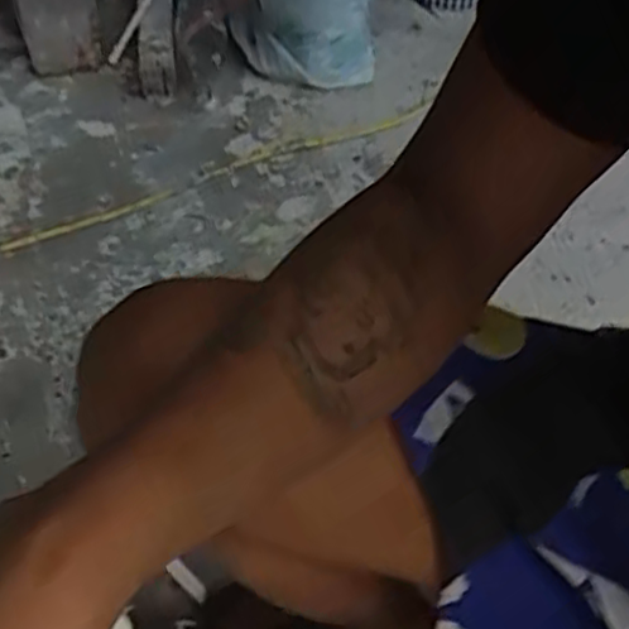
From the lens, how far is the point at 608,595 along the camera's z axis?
15.97 inches

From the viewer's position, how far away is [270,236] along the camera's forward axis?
43.30 inches

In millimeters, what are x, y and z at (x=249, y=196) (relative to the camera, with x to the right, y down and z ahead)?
(-87, -158, 1141)

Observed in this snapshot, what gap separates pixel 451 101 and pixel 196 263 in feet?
2.418

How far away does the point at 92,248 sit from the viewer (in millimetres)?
1077

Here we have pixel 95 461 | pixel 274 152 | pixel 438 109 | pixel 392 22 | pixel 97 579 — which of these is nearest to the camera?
pixel 97 579

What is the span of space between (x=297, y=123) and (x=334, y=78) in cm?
10.7

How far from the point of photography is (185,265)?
3.501ft

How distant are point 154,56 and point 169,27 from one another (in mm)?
80

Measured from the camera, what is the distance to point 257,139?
121.0 cm

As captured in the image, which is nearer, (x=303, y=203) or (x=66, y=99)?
(x=303, y=203)

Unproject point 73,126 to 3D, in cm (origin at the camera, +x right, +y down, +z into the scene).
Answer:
(-34.5, -26.9, 122.0)

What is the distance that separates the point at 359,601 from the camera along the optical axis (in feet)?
1.648

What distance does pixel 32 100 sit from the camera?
129.3cm

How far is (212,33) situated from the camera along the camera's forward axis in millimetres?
1271

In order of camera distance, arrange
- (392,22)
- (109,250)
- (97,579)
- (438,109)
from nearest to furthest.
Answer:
(97,579), (438,109), (109,250), (392,22)

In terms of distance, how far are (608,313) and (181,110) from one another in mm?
647

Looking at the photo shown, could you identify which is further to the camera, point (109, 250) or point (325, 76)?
point (325, 76)

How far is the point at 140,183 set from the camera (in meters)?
1.150

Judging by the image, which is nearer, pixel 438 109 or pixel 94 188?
pixel 438 109

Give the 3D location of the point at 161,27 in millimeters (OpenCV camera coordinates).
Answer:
(-234, -438, 1300)

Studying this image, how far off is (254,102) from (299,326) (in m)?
1.002

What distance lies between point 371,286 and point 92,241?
0.807 m
